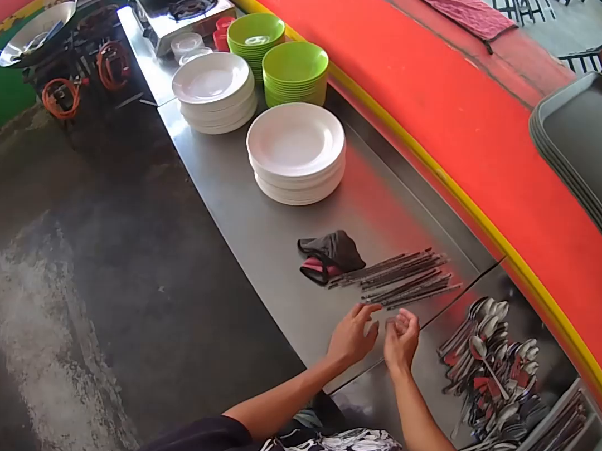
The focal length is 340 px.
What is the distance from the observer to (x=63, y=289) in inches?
62.85

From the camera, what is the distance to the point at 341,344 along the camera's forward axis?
59.1 cm

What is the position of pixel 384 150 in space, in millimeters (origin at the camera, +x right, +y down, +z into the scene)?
(236, -211, 926)

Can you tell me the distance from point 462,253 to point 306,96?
1.959 feet

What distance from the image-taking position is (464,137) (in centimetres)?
63.9

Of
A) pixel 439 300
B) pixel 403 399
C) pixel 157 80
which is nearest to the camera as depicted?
pixel 403 399

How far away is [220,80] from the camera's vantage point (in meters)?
0.886

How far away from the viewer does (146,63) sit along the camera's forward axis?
1207 millimetres

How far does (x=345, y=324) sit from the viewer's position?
2.013 ft

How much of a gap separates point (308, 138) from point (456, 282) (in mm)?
493

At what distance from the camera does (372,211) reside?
0.864 m

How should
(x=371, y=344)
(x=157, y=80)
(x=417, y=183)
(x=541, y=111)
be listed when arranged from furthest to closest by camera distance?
1. (x=157, y=80)
2. (x=417, y=183)
3. (x=371, y=344)
4. (x=541, y=111)

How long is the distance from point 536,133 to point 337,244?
0.485 m

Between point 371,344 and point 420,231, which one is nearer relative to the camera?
point 371,344

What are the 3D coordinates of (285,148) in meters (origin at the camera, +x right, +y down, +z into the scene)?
(-0.037, -0.178, 0.778)

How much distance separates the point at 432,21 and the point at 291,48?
387mm

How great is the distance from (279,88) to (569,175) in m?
0.730

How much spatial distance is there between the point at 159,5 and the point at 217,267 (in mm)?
1256

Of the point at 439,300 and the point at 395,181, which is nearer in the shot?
the point at 439,300

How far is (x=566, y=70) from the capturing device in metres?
0.537

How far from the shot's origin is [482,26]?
0.576 m

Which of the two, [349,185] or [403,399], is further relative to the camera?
[349,185]

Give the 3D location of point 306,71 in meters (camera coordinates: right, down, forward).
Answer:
(0.013, -0.405, 0.834)
